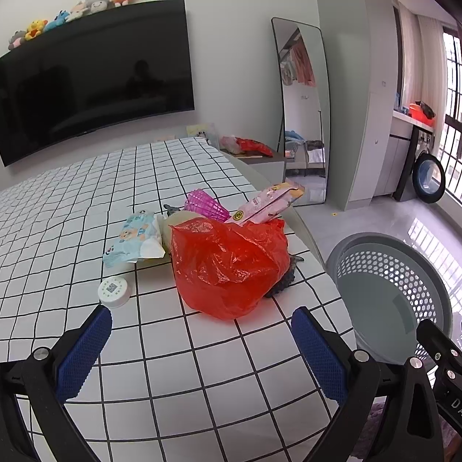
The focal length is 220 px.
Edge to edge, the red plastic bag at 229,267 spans 9.2 cm.
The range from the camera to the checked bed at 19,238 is 34.4 cm.
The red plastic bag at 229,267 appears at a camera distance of 16.7 cm.
